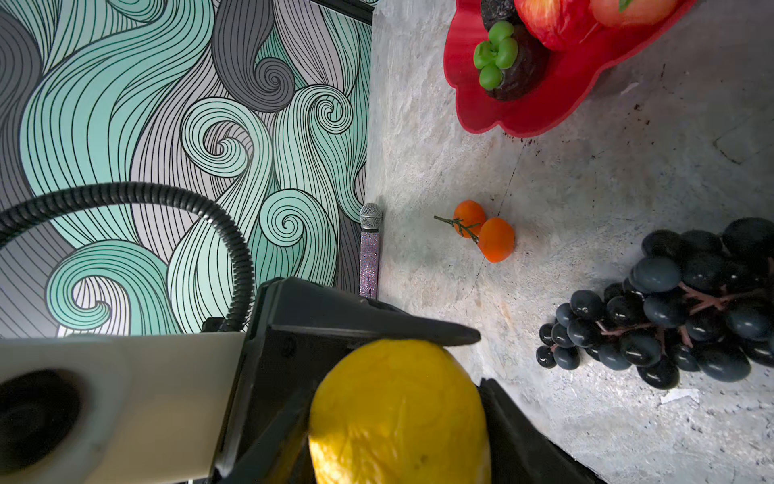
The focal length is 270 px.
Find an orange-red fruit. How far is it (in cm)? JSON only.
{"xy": [498, 236], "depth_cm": 27.5}
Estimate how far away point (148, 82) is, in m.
0.56
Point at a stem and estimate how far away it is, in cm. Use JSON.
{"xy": [455, 222], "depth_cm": 32.4}
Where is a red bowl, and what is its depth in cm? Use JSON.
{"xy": [525, 116], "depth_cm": 24.5}
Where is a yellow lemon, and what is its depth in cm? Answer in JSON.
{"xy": [396, 416], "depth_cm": 6.9}
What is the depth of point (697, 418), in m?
0.17
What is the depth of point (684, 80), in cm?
17.9
